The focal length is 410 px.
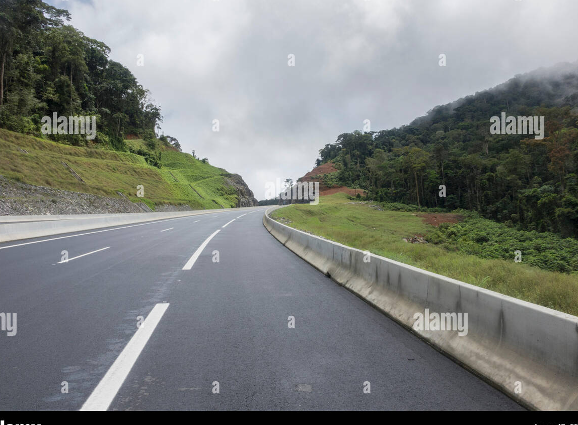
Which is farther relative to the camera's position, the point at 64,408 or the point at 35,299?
the point at 35,299

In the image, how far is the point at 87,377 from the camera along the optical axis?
3.95m

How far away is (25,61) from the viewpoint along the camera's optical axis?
186 feet

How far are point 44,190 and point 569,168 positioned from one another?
60.4m

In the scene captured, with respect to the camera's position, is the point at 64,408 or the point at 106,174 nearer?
the point at 64,408

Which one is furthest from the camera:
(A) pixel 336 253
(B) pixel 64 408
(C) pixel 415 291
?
(A) pixel 336 253

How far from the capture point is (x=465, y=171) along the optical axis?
78609 mm

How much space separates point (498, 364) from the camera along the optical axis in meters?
3.90

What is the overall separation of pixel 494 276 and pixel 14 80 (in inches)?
2557

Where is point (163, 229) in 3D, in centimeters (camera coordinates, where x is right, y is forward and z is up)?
(-791, 2616, -110)

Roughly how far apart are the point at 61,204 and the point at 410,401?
40.5m

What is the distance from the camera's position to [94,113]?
73437mm

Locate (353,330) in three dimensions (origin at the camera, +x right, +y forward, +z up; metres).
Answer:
(0.89, 5.67, -1.62)

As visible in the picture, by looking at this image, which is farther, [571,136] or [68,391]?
[571,136]

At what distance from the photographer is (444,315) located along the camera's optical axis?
5005 millimetres

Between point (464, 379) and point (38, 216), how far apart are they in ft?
110

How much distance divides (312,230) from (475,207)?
6517 cm

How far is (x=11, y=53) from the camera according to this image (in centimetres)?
5343

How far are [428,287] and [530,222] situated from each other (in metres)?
54.2

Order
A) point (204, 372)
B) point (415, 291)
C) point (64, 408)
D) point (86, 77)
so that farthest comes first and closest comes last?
point (86, 77)
point (415, 291)
point (204, 372)
point (64, 408)

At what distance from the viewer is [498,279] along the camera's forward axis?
23.2ft

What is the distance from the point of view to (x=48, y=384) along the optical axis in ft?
12.4

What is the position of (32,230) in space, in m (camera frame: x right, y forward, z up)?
(-12.14, 19.74, -0.88)
